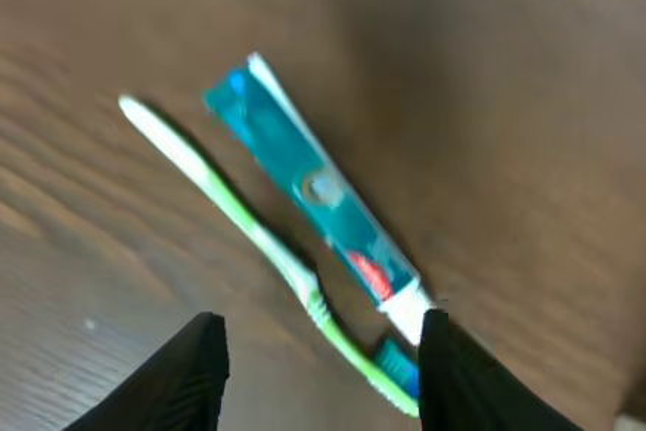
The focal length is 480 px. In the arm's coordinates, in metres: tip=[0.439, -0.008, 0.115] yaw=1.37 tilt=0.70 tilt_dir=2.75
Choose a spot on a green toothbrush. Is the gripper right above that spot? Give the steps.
Green toothbrush: pixel (301, 278)
Going straight down, the gripper lands at: (264, 303)
Offset right in the picture ≈ 0.015 m
Offset up in the picture ≈ 0.011 m
Picture right, in the arm's axes = (cos(yaw), sin(yaw)) = (cos(1.37), sin(1.37)) = (0.199, 0.980)
Picture up, in the arm's axes = (-sin(yaw), cos(yaw)) = (-0.980, 0.199)
Move = offset right × picture right + offset up × picture up = 0.015 × (0.199, 0.980) + 0.011 × (-0.980, 0.199) = (-0.008, 0.017) m
Target = tip + move = (0.439, -0.008) + (-0.008, 0.017) = (0.431, 0.009) m
Length of the move = √((-0.008)² + 0.017²) = 0.019 m
Lined up (within 0.02 m)? 0.019 < 0.02, so yes
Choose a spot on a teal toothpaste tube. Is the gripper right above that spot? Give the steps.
Teal toothpaste tube: pixel (249, 101)
Going straight down, the gripper lands at: (264, 303)
Offset right in the picture ≈ -0.010 m
Offset up in the picture ≈ 0.089 m
Picture right, in the arm's axes = (cos(yaw), sin(yaw)) = (cos(1.37), sin(1.37)) = (0.199, 0.980)
Picture up, in the arm's axes = (-sin(yaw), cos(yaw)) = (-0.980, 0.199)
Move = offset right × picture right + offset up × picture up = -0.010 × (0.199, 0.980) + 0.089 × (-0.980, 0.199) = (-0.089, 0.008) m
Target = tip + move = (0.439, -0.008) + (-0.089, 0.008) = (0.350, 0.000) m
Length of the move = √((-0.089)² + 0.008²) = 0.089 m
Lined up (within 0.02 m)? 0.089 ≥ 0.02, so no
